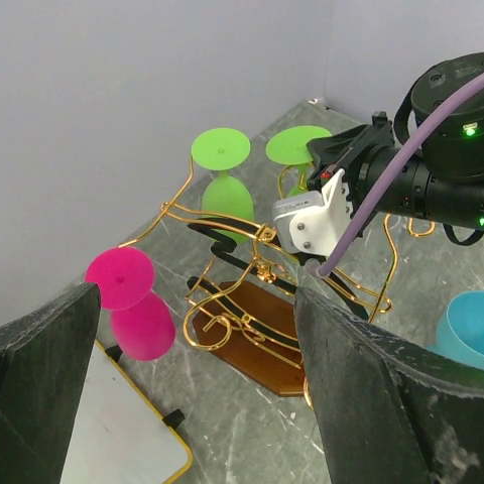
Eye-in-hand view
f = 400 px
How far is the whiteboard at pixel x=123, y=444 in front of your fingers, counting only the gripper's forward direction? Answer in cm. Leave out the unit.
4.9

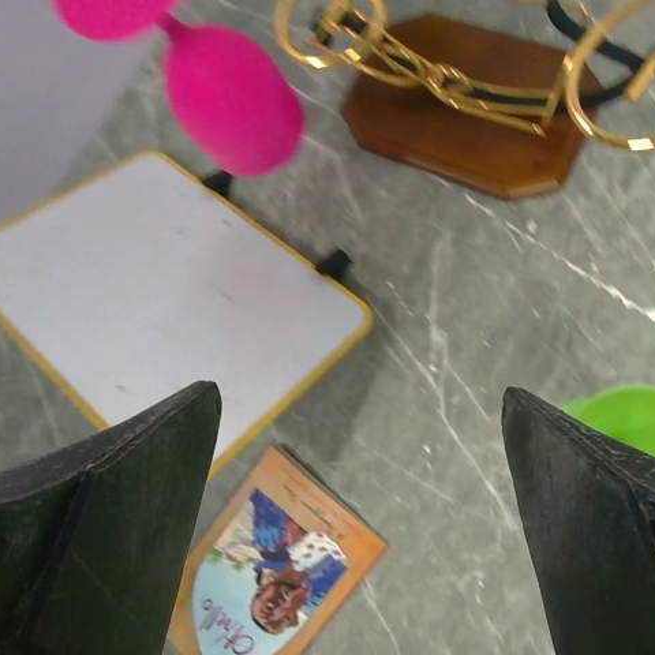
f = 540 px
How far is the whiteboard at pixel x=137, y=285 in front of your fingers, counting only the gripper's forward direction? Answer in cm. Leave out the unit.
22.5

